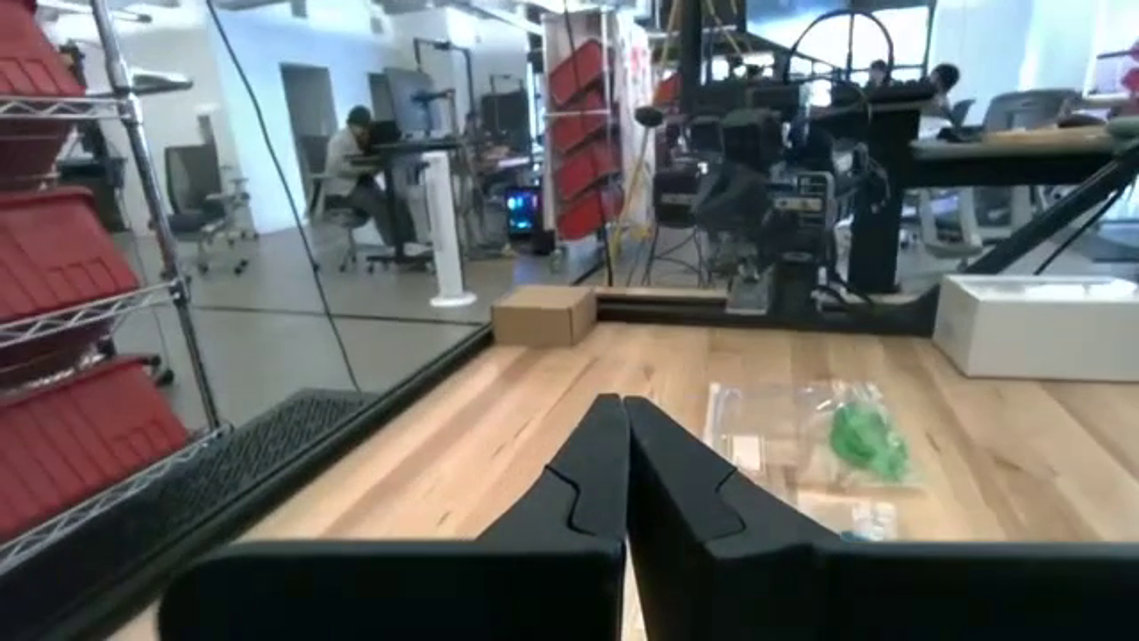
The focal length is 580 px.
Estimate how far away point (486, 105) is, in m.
4.960
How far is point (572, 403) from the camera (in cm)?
56.3
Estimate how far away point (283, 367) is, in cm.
279.4
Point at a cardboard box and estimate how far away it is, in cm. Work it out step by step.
Location: (543, 317)
Opposite edges: (492, 316), (595, 316)
Size in the image = 595 - 492 = 103 px
True size ≈ 13.4 cm
Distance = focal length × true size / size in the image = 580 × 13.4 / 103 = 75.5 cm
